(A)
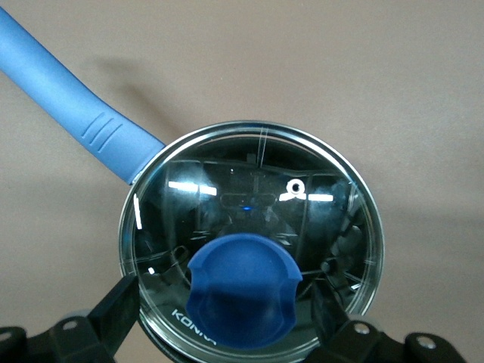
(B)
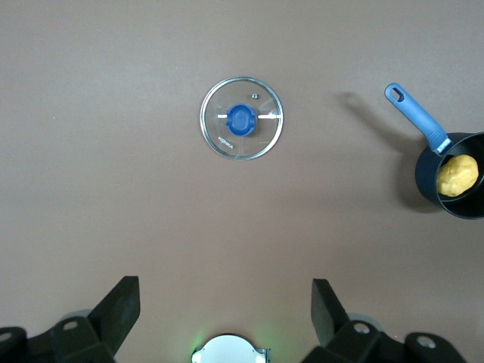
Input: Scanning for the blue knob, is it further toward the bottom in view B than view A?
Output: no
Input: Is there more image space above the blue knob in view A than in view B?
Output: yes
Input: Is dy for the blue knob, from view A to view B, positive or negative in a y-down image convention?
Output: negative
